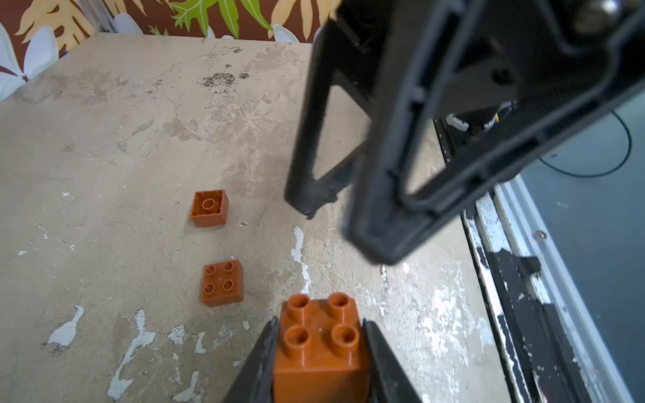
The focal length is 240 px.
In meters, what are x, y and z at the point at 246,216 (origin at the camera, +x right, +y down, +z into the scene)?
(-0.088, 0.016, 0.286)

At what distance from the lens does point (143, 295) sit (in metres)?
0.235

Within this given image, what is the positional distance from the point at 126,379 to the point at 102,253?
125 mm

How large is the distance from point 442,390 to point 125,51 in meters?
0.726

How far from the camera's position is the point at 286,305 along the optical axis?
0.097 meters

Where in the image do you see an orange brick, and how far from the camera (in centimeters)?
(318, 354), 8.1 centimeters

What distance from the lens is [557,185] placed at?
1.025 feet

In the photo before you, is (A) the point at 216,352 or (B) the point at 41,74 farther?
(B) the point at 41,74

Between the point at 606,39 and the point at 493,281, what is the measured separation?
0.820 ft

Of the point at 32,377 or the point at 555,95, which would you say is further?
the point at 32,377

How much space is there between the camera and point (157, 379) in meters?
0.200

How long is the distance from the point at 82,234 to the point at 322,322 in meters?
0.317

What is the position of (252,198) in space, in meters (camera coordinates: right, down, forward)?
(-0.086, -0.004, 0.299)

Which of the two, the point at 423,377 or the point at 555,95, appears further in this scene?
the point at 423,377

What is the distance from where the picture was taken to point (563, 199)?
30.0 centimetres

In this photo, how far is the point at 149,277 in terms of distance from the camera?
9.64 inches

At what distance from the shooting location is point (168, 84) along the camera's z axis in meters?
0.433

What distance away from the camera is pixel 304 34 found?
586mm
